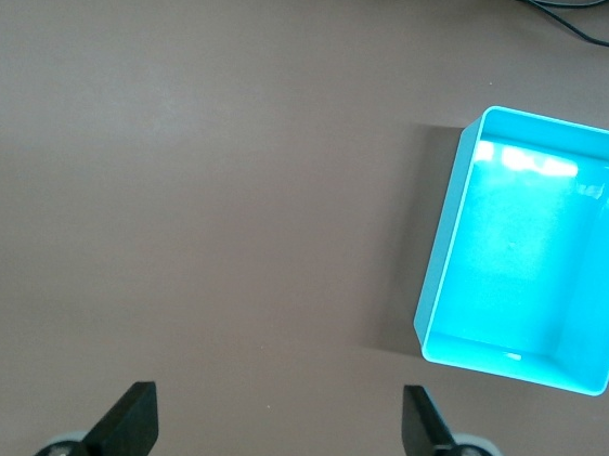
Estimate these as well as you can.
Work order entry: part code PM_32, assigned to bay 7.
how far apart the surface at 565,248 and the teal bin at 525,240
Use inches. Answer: 2.4
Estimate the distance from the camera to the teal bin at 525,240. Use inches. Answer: 23.6
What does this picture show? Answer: A bright blue rectangular bin sits on a plain grey-brown surface, with two dark gripper fingers at the bottom edge and a black cable in the top right corner.
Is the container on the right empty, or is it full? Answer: It looks empty.
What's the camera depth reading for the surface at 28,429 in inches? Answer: 26.1
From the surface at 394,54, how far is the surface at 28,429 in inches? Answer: 31.7
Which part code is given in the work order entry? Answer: The part code is PM_32.
